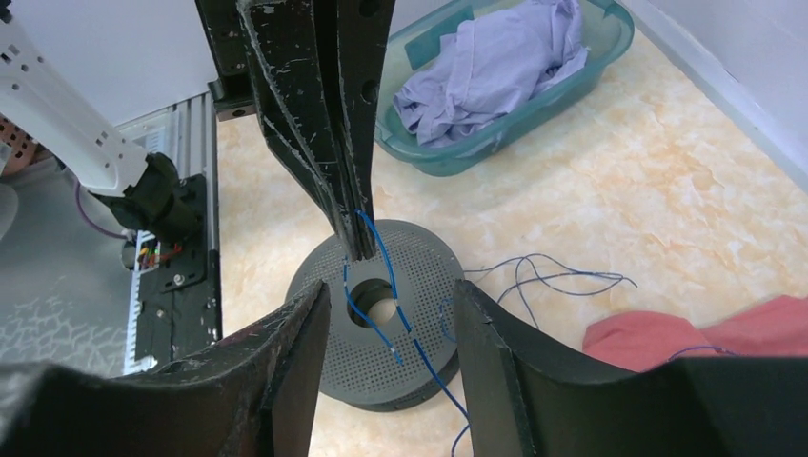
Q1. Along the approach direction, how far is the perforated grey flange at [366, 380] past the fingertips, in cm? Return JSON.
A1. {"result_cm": 6.4}

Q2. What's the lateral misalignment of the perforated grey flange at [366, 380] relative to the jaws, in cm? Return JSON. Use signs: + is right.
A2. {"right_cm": -3.2}

